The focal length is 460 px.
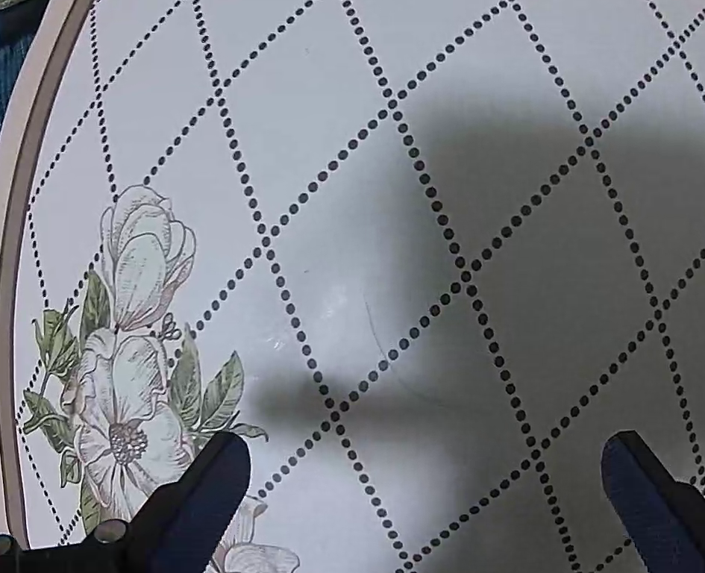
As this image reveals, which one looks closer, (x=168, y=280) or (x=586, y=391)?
(x=586, y=391)

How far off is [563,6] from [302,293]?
14.8 centimetres

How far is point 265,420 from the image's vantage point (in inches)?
6.29

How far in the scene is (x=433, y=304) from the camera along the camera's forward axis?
0.149 metres

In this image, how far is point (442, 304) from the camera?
148 millimetres

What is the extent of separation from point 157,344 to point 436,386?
0.109 m

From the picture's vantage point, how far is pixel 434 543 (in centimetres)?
14.7

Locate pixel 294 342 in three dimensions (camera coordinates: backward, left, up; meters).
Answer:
(-0.158, 0.020, -0.019)

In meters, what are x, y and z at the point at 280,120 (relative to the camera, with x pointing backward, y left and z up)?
(-0.160, 0.028, 0.061)

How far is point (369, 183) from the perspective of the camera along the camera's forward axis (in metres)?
0.153

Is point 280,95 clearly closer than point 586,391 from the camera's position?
No

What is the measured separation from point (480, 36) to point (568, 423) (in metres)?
0.143

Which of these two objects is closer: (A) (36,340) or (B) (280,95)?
(B) (280,95)

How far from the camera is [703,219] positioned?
0.422 feet

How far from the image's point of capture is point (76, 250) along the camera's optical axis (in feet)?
0.587

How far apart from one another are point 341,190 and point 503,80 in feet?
0.229

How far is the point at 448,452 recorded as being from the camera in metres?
0.147
